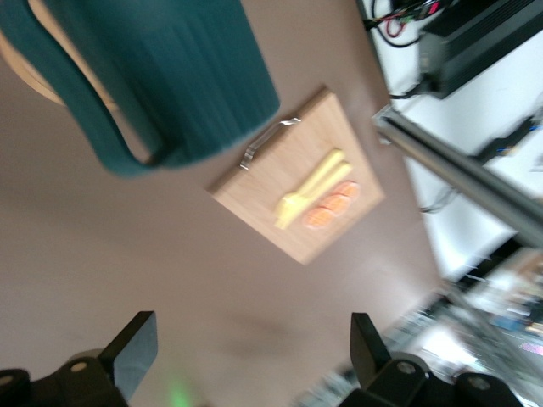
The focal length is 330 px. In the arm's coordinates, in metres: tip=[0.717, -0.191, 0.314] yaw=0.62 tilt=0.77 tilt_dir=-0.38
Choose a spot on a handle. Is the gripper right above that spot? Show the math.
Handle: at (21, 27)
Spot straight below the gripper: (135, 103)
Offset right in the image ≈ -0.052 m
Offset up in the image ≈ 0.120 m
Image right, in the arm's axes = (cos(yaw), sin(yaw)) = (cos(0.62), sin(0.62)) = (0.814, 0.581)
Image up, in the arm's axes = (-sin(yaw), cos(yaw)) = (-0.581, 0.814)
Move = offset right × image right + offset up × image up = -0.052 × (0.814, 0.581) + 0.120 × (-0.581, 0.814) = (-0.112, 0.067) m
New position = tip + move = (0.717, -0.191) + (-0.112, 0.067) = (0.605, -0.124) m
Length of the move = √((-0.112)² + 0.067²) = 0.131 m
Lined up (within 0.02 m)? 0.131 ≥ 0.02, so no
